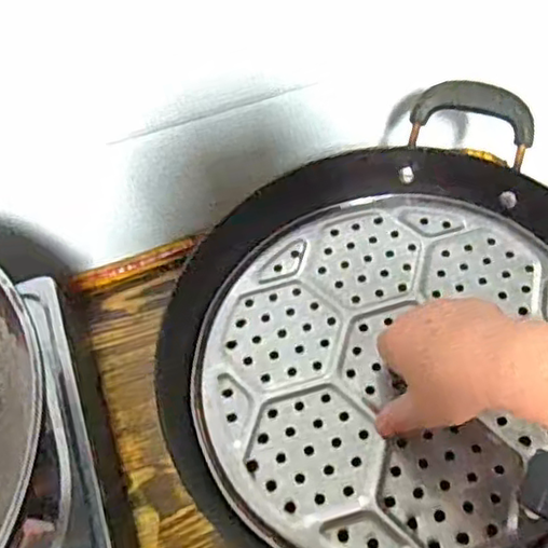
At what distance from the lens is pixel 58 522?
1.639 ft

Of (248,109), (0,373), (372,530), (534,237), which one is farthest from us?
(248,109)

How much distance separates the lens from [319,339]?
533 millimetres

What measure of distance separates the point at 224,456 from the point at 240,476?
1.7 cm

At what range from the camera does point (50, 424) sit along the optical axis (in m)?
0.53

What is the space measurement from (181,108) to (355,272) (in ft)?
0.70

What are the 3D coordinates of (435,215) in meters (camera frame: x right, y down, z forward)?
(0.136, -0.049, 0.583)

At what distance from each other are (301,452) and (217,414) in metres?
0.07

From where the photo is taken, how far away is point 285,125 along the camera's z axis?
0.65 metres

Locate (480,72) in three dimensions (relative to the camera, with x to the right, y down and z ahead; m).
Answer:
(0.225, -0.220, 0.743)

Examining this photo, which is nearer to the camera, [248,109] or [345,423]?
[345,423]

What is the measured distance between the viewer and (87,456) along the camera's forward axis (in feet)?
1.70

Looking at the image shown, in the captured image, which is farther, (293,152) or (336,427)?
(293,152)

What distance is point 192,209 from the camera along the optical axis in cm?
68.5

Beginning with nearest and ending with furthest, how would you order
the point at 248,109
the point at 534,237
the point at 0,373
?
the point at 0,373 → the point at 534,237 → the point at 248,109

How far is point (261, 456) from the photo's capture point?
1.607 ft

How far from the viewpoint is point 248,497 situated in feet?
1.56

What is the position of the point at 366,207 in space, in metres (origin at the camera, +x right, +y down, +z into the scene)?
(0.079, -0.057, 0.599)

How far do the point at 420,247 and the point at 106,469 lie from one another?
320mm

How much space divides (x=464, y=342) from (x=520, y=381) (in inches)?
1.66

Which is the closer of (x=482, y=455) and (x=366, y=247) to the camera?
(x=482, y=455)

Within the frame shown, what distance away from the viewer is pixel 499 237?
0.56m

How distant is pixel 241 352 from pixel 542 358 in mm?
241
